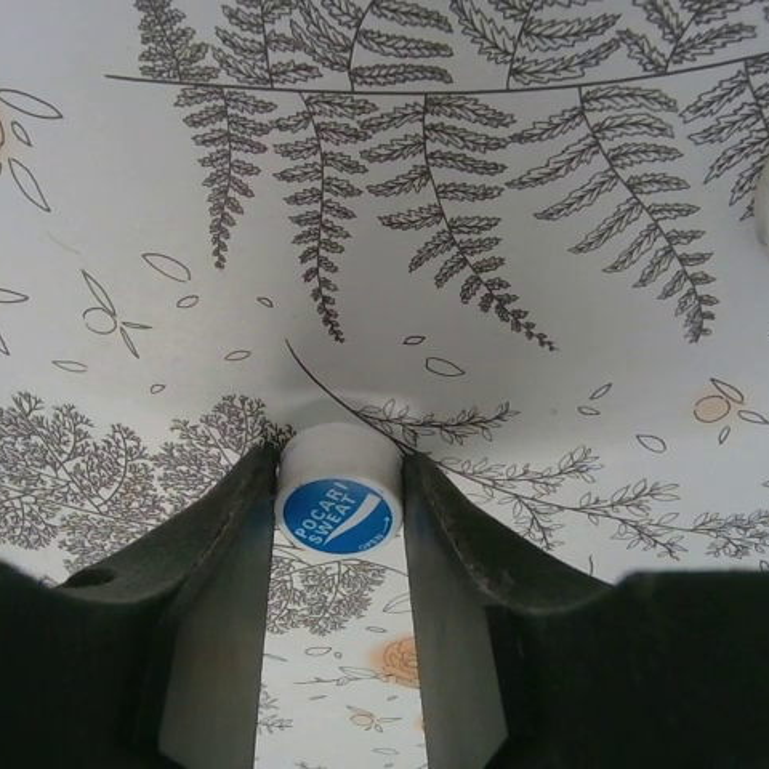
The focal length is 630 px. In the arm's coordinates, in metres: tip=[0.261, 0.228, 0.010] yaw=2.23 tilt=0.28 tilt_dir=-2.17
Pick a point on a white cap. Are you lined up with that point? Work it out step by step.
White cap: pixel (338, 484)
Where the gripper would land: (340, 463)
Error right in the picture ≈ 0.001 m
Error up in the picture ≈ 0.005 m (measured in the arm's xy plane; from this camera angle, the point appears below the landing spot)
Picture right, in the arm's axes = (cos(yaw), sin(yaw)) = (cos(2.23), sin(2.23)) = (-0.612, 0.790)
Picture up, in the arm's axes = (-sin(yaw), cos(yaw)) = (-0.790, -0.612)
Move = error right * picture right + error up * picture up = 0.001 * (-0.612, 0.790) + 0.005 * (-0.790, -0.612) = (-0.005, -0.002) m
Target = tip + move = (0.261, 0.228) + (-0.005, -0.002) = (0.256, 0.226) m
Distance to move = sqrt((-0.005)^2 + (-0.002)^2) = 0.005 m
Lined up (within 0.02 m)? 0.005 < 0.02, so yes
